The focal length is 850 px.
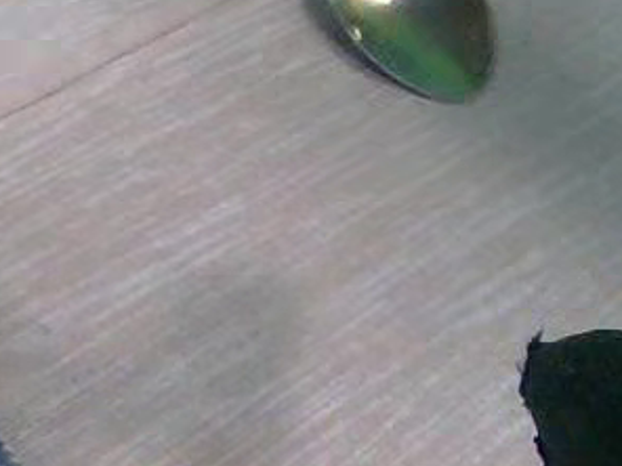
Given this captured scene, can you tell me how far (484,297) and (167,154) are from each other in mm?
85

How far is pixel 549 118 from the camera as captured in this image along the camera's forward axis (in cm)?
23.2

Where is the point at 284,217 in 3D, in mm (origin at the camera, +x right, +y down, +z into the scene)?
(-7, -3, 206)

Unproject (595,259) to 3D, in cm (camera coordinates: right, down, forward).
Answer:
(6.4, 0.7, 20.4)

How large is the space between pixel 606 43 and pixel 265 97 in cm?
9.7

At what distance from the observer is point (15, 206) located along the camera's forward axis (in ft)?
0.662

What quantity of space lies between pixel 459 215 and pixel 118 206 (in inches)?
3.23

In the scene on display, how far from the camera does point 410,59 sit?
23.9 cm

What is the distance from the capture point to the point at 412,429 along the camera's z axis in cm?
17.3

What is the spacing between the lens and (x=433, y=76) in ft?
0.777

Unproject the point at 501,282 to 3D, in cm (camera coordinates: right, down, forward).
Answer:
(4.2, 1.2, 19.9)

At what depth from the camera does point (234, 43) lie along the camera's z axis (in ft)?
0.800

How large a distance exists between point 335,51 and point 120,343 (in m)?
0.108

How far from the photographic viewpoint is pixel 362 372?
181 millimetres

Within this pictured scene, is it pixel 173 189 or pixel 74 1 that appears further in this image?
pixel 74 1

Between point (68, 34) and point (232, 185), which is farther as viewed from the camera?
point (68, 34)

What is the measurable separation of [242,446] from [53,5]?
152 millimetres

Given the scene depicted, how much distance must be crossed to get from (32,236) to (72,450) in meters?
0.058

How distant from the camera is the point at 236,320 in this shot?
0.612ft

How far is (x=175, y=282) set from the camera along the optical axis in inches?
7.55

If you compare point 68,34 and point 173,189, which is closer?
point 173,189
